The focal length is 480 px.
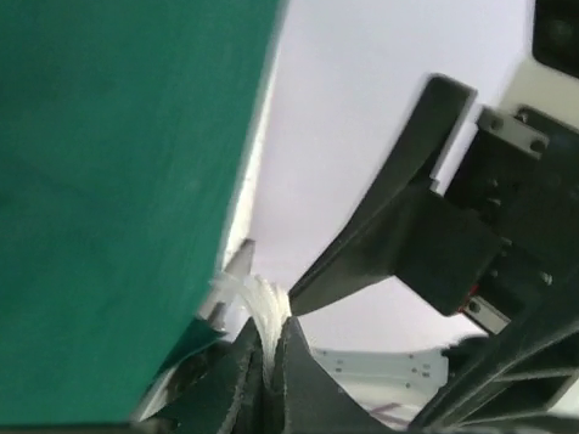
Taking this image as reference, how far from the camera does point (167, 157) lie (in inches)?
15.03

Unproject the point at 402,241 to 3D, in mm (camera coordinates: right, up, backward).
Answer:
(52, -11, -219)

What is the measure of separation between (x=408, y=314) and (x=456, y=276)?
0.688 m

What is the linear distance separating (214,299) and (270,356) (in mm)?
589

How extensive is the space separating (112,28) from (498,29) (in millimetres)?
623

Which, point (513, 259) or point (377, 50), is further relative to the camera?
point (377, 50)

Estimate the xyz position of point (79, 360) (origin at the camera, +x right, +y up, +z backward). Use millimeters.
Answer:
(-139, -95, -311)

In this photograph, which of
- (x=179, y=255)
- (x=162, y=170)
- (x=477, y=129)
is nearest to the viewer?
(x=477, y=129)

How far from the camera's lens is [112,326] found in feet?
1.158

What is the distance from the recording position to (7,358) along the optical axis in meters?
0.235

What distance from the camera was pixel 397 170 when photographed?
0.646 feet

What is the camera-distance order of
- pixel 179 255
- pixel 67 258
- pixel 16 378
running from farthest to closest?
pixel 179 255
pixel 67 258
pixel 16 378

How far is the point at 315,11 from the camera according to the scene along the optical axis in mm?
735

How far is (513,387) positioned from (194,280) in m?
0.419

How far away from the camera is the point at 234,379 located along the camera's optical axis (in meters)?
0.091

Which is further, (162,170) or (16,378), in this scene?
(162,170)

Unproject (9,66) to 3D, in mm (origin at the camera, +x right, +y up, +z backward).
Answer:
(-112, 60, -193)

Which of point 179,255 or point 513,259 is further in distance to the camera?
point 179,255

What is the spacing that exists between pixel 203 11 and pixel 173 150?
4.39 inches

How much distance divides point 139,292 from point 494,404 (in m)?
0.296

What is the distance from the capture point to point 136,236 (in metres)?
0.359

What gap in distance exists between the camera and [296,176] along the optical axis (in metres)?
0.831

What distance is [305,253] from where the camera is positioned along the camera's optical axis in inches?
34.82
